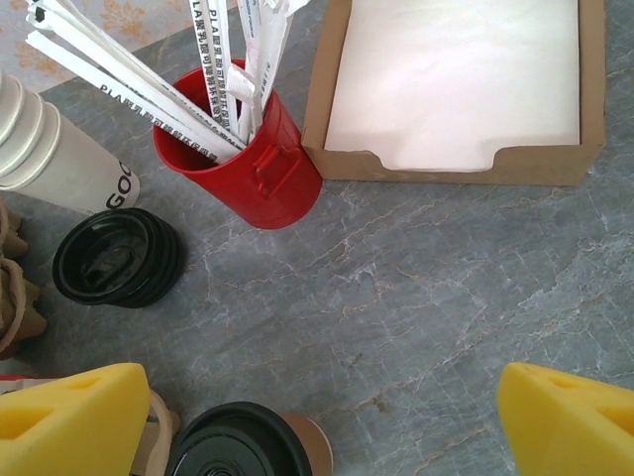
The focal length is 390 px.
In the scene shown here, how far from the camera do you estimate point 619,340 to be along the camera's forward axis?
24.9 cm

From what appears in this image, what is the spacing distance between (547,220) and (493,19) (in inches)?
7.42

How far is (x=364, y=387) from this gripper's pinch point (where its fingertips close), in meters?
0.214

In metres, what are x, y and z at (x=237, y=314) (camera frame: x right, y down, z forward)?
(-0.074, 0.071, 0.342)

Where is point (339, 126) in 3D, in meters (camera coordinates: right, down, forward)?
(0.017, -0.099, 0.355)

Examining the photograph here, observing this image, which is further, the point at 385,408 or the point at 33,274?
the point at 33,274

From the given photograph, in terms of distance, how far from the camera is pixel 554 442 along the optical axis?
0.073 m

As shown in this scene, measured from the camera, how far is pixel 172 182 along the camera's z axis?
0.416 m

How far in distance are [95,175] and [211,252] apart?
0.133 meters

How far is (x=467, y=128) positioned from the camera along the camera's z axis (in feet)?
1.030

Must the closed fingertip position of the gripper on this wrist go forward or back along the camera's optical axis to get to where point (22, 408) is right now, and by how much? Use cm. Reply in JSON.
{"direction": "back", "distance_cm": 2.4}

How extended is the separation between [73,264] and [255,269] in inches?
6.27

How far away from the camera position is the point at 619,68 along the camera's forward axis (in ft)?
1.002

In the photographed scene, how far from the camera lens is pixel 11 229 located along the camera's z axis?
44.9cm

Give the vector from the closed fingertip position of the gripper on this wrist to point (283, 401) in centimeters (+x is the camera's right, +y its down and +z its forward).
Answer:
(-3.0, 9.6, 21.2)

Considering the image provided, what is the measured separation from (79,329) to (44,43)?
27.5 centimetres

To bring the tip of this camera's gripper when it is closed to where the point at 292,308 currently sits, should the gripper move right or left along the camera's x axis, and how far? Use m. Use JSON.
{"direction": "left", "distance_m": 0.024}

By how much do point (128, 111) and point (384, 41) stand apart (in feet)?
1.057

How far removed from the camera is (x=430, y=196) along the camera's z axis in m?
0.321

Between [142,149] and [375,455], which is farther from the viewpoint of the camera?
[142,149]

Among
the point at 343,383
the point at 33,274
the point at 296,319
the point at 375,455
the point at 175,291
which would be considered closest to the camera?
the point at 375,455

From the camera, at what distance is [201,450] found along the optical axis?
0.675 feet

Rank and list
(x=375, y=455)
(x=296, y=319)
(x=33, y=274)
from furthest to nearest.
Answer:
(x=33, y=274)
(x=296, y=319)
(x=375, y=455)

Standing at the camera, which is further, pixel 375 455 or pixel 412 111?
pixel 412 111

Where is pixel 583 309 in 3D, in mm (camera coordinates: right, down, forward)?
(179, 51, 261)

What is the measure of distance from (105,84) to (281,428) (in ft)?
0.810

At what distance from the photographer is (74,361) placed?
38.2 centimetres
